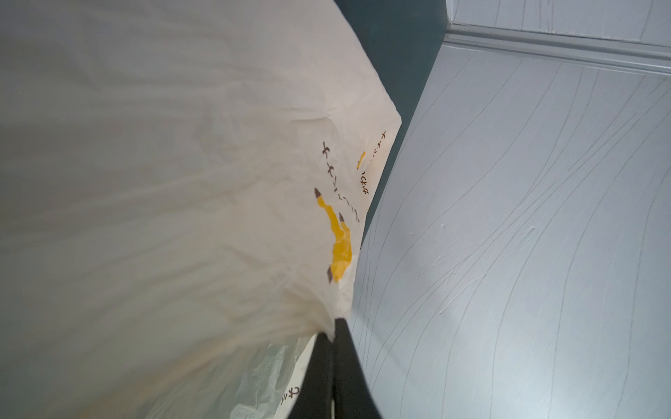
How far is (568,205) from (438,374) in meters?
0.461

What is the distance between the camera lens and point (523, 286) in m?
0.505

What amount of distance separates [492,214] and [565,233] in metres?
0.126

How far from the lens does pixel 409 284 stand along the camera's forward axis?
2.029 ft

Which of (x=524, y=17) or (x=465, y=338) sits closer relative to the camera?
(x=524, y=17)

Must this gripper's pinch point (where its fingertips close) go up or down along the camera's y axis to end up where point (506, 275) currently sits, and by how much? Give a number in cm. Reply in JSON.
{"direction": "down", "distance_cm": 9.3}

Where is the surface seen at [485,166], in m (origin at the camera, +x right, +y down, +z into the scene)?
(0.347, -0.084, 0.533)

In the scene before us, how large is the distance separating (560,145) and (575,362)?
1.332ft

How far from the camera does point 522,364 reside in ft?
1.660

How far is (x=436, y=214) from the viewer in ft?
1.914

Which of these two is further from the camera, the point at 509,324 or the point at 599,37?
the point at 509,324

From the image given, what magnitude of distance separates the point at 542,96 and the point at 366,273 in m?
0.550

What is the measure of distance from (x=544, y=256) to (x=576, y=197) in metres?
0.123

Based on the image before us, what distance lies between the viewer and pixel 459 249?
56.1 centimetres

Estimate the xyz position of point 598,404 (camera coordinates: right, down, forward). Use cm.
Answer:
(51.0, 35.9, 45.1)

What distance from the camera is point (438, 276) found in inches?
23.00

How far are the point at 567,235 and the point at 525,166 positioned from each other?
0.489 feet

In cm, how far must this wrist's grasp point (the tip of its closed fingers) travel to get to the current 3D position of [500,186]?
57.3

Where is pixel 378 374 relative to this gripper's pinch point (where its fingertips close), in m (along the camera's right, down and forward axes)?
(0.129, 0.390, 0.563)

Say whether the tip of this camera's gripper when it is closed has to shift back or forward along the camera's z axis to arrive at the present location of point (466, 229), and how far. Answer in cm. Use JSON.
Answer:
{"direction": "forward", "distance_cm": 46.0}

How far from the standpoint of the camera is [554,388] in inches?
18.92

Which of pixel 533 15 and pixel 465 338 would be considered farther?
pixel 465 338

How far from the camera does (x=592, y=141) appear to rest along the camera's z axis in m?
0.450

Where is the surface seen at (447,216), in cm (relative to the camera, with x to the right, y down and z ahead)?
(27.9, 2.4, 57.2)

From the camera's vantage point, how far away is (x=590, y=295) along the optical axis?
0.456 m
